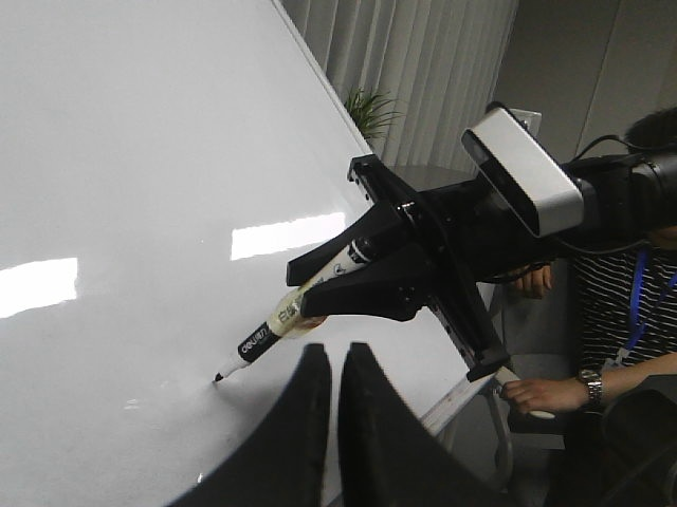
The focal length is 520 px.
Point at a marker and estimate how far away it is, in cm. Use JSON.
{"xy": [355, 256], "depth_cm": 30.2}
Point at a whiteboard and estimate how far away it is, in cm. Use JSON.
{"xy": [170, 126], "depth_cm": 43.9}
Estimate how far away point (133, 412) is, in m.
0.301
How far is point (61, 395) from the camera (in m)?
0.281
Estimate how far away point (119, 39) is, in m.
0.447
